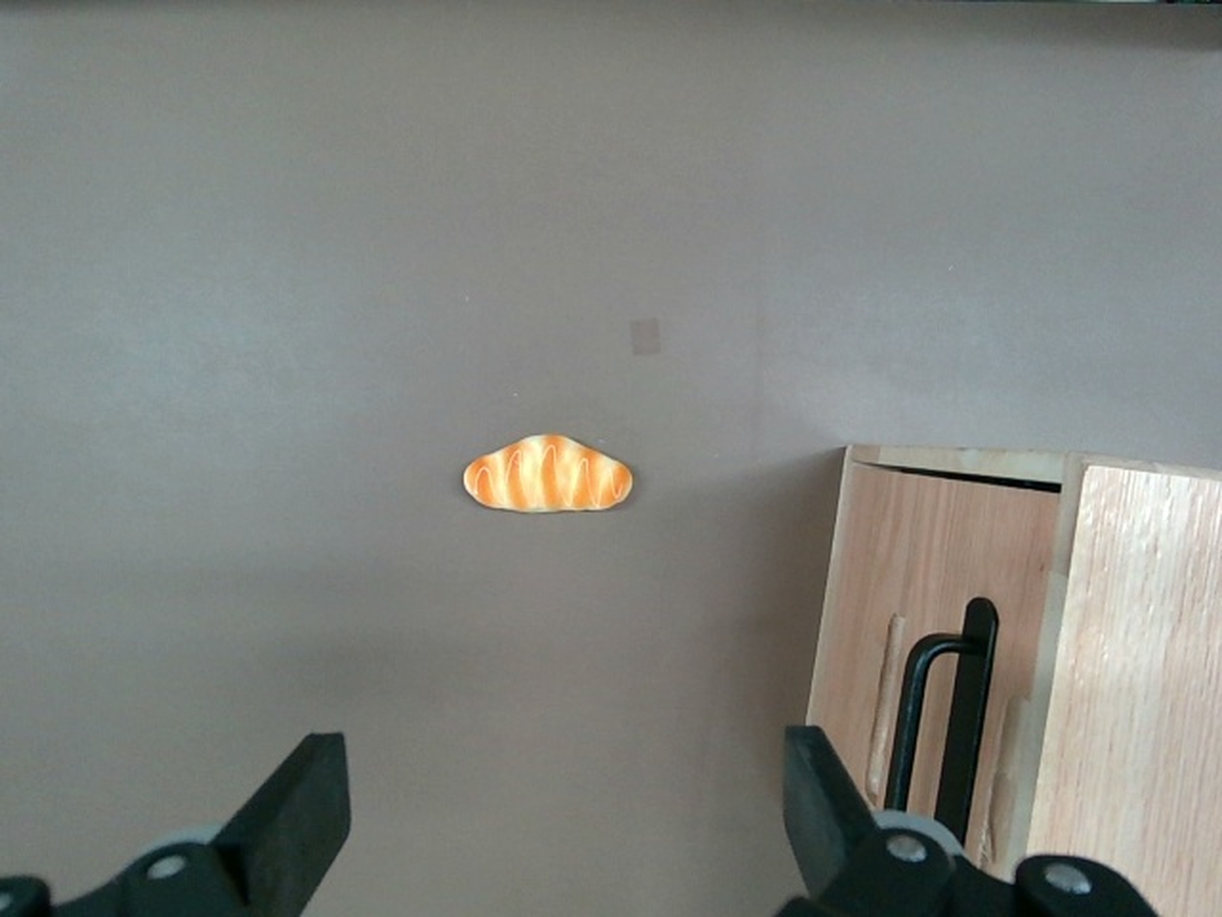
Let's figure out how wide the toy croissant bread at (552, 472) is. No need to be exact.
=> 60 mm.
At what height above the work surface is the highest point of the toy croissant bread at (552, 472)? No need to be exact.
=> 38 mm.
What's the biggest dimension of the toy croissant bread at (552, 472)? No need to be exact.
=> 135 mm.
